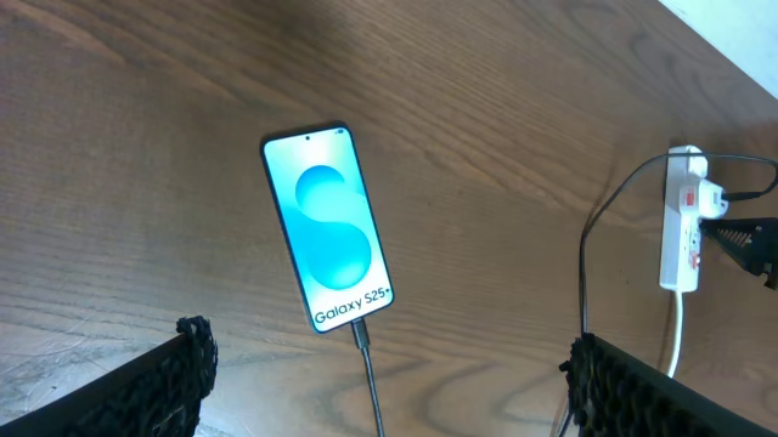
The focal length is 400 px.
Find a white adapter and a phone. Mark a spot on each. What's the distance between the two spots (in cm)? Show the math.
White adapter: pixel (695, 202), depth ≈ 50.9 cm
Phone: pixel (309, 153), depth ≈ 30.8 cm
Difference across the image ≈ 46.1 cm
Depth difference = 50.9 − 30.8 = 20.1 cm
Straight-line distance = √(difference across the image² + depth difference²) = √(46.1² + 20.1²) = 50.3 cm
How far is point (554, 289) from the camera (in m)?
0.447
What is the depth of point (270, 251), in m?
0.301
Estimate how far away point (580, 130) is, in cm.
47.6
